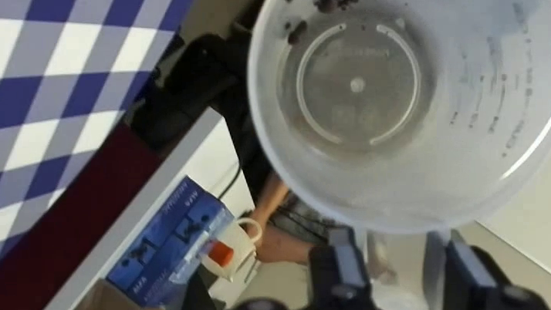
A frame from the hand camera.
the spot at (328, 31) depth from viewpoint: 6.9in.
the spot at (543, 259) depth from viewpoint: 108.6in.
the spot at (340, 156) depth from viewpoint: 7.4in.
